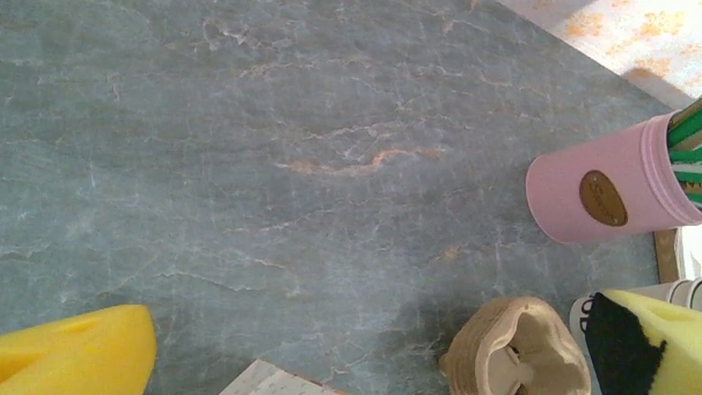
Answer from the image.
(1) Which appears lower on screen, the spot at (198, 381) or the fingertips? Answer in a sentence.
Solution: The spot at (198, 381) is lower in the photo.
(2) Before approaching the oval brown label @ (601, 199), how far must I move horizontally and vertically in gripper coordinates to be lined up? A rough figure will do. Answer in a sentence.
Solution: The in-plane displacement from the gripper axis to the oval brown label @ (601, 199) amounts to 9 in right and 6 in down.
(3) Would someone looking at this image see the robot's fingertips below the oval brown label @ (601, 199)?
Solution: Yes.
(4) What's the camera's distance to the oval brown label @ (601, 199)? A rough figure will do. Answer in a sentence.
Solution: The oval brown label @ (601, 199) sits about 17 in away.
